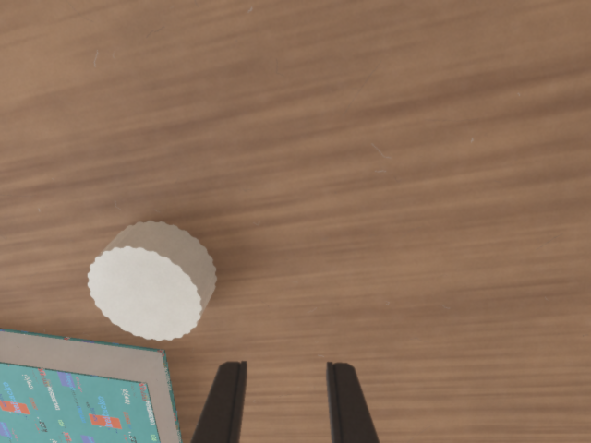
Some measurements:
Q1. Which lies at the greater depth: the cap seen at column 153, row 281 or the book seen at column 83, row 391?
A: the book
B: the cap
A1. A

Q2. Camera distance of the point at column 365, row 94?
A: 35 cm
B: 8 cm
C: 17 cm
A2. C

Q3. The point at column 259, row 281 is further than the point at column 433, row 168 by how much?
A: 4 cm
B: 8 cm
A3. A

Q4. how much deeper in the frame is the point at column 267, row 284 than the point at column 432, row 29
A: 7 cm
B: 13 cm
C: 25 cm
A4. A

